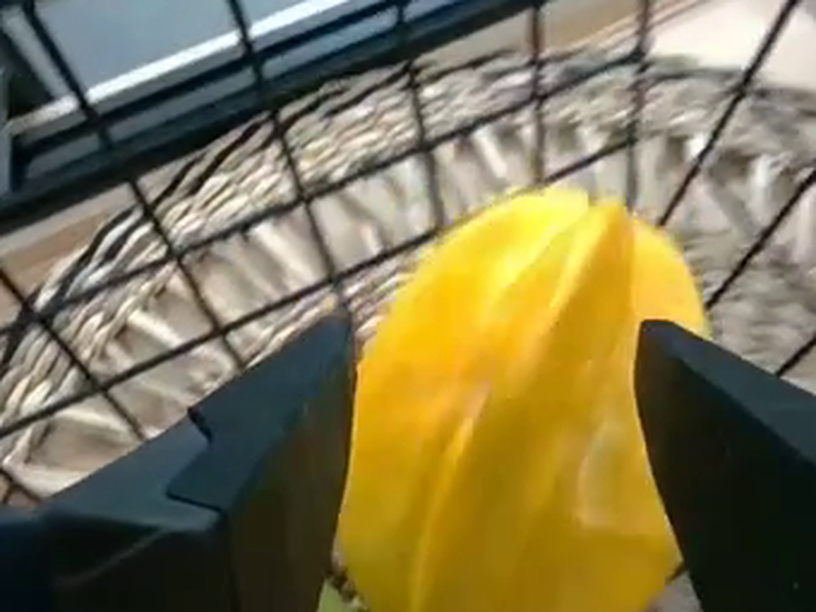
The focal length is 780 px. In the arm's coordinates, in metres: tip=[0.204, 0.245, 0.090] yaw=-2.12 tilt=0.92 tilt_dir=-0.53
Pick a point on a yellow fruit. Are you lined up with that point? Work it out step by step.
Yellow fruit: at (507, 409)
Going straight down, the gripper lands at: (503, 422)
Error right in the picture ~ 0.001 m
Error up in the picture ~ 0.003 m
Picture right, in the arm's axes = (cos(yaw), sin(yaw)) = (cos(-2.12), sin(-2.12)) = (-0.522, -0.853)
Picture up, in the arm's axes = (-sin(yaw), cos(yaw)) = (0.853, -0.522)
Move = error right * picture right + error up * picture up = 0.001 * (-0.522, -0.853) + 0.003 * (0.853, -0.522) = (0.002, -0.002) m
Goal = tip + move = (0.204, 0.245) + (0.002, -0.002) = (0.206, 0.243) m
Distance to move = sqrt(0.002**2 + (-0.002)**2) = 0.003 m
Lined up (within 0.02 m)? 0.003 < 0.02, so yes
